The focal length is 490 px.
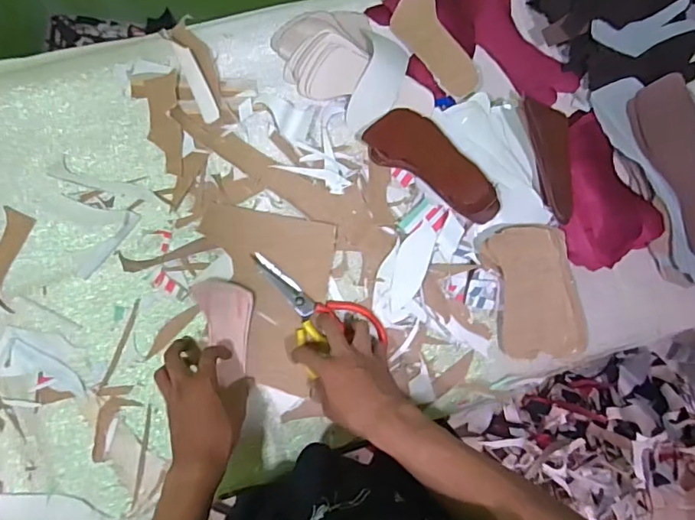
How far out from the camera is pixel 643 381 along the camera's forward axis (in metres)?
1.47

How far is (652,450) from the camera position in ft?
4.62

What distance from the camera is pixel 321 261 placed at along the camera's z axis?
2.149ft

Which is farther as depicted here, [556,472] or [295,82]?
[556,472]

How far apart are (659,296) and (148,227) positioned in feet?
2.32

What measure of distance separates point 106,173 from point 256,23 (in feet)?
0.96

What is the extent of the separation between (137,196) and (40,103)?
0.595ft

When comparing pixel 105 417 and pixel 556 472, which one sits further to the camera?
pixel 556 472

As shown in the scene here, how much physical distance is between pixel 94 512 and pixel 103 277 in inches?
11.19

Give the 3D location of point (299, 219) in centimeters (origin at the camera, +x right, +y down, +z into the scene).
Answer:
(-6.4, -5.4, 65.6)

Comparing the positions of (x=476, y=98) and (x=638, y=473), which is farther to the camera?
(x=638, y=473)

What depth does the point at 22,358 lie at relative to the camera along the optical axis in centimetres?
60.9

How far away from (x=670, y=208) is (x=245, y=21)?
0.64 meters

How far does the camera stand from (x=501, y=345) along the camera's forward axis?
0.66m

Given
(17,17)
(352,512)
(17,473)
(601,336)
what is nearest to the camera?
(352,512)

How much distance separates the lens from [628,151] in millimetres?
693

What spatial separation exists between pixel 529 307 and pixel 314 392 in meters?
0.30

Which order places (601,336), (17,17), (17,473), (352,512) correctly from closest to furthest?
(352,512), (17,473), (601,336), (17,17)

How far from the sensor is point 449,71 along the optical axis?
27.55 inches

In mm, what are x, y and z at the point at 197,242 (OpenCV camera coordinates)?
(-197, -24, 647)

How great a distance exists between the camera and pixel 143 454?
1.986ft

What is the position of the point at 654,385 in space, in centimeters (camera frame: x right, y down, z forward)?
(91.3, 37.5, 146.7)

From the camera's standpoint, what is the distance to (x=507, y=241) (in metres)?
0.63
